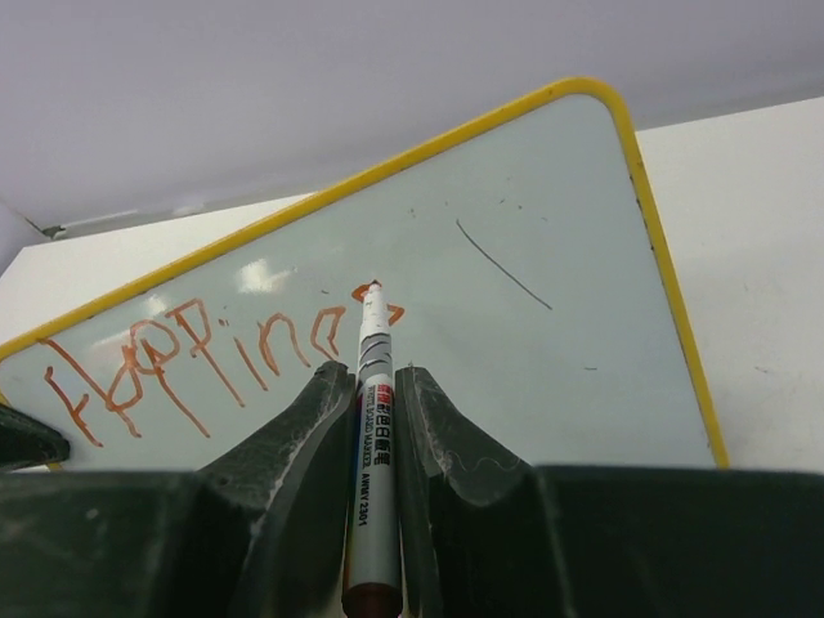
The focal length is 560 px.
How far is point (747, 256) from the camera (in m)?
0.36
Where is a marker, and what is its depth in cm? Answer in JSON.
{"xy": [372, 559], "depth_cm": 8.7}
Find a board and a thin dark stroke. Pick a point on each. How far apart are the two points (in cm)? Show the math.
Board: pixel (497, 224), depth ≈ 22.4 cm
Thin dark stroke: pixel (456, 219), depth ≈ 22.4 cm
Gap across the image ≈ 1.7 cm
Depth gap = 22.4 - 22.4 = 0.0 cm
Distance = sqrt(gap across the image^2 + depth gap^2) = sqrt(1.7^2 + 0.0^2) = 1.7 cm
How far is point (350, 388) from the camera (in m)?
0.12
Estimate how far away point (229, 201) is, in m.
0.73
